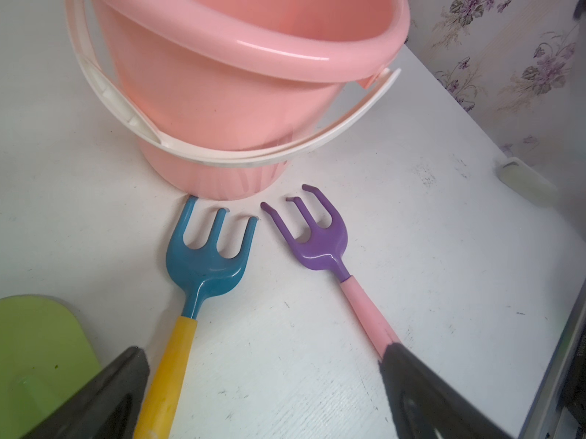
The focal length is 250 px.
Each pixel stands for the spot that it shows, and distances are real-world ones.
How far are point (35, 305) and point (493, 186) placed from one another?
0.647m

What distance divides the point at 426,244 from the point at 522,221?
0.247 meters

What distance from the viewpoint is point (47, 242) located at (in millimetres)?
184

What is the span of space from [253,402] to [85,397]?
0.173 meters

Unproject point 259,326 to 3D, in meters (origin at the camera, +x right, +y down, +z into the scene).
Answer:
(-0.032, 0.093, 0.229)

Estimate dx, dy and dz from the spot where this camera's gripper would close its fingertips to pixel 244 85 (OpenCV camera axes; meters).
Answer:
(-0.014, -0.111, 0.023)

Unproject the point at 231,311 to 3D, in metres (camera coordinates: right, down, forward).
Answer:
(-0.058, 0.079, 0.223)

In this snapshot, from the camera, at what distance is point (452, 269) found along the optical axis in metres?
0.358

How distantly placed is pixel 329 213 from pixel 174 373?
0.680 ft

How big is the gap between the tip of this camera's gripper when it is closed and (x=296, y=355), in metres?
0.154

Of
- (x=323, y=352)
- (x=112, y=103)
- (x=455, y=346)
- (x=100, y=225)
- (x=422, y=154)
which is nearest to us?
(x=112, y=103)

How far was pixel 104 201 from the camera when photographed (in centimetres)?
21.4

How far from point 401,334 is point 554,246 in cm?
39.1

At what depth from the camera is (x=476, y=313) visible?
13.52 inches

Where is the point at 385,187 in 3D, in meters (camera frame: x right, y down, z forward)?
(0.130, -0.043, 0.371)

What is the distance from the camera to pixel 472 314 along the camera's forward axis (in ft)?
1.117

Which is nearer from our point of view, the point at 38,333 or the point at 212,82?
the point at 212,82

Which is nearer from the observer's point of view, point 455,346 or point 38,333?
point 38,333

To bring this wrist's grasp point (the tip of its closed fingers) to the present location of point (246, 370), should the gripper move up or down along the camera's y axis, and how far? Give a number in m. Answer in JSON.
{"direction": "down", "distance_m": 0.073}

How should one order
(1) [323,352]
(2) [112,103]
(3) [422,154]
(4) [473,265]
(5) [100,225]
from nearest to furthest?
1. (2) [112,103]
2. (5) [100,225]
3. (1) [323,352]
4. (4) [473,265]
5. (3) [422,154]

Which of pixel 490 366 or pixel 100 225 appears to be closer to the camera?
pixel 100 225

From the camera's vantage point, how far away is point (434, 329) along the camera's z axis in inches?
12.11

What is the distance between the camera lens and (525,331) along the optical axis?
1.199 ft

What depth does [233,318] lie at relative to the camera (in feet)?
0.729

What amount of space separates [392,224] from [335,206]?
0.285 ft

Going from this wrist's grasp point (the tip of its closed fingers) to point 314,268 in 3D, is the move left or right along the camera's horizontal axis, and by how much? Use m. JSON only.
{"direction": "right", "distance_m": 0.032}

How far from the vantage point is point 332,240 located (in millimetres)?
274
